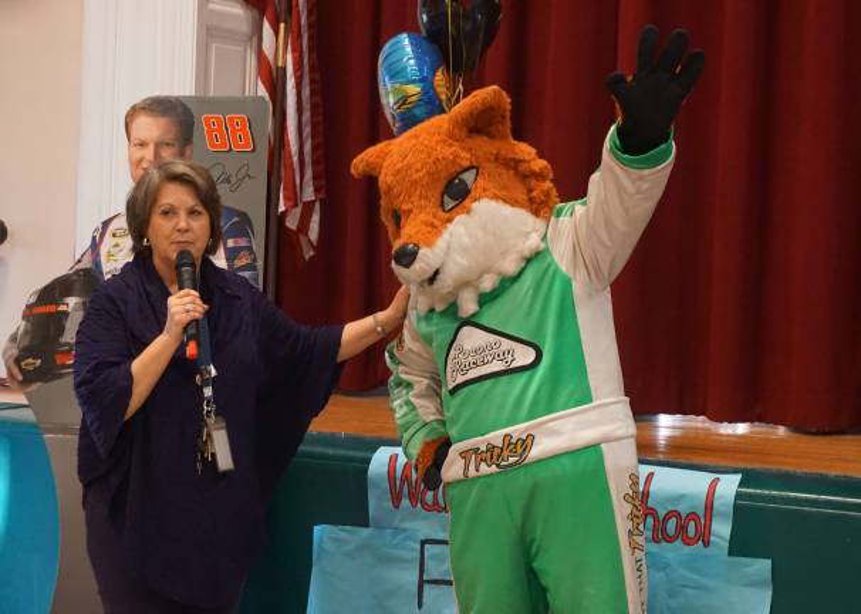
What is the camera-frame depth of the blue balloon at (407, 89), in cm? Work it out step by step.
Opposite edges: (401, 32), (405, 131)
Physical span across the view ≈ 23.4 cm
Span in the image = √((405 - 401)² + (131 - 32)²) = 99 px
Focal length ≈ 2180 px
Depth = focal length · physical span / span in the image = 2180 · 23.4 / 99 = 515.3 cm
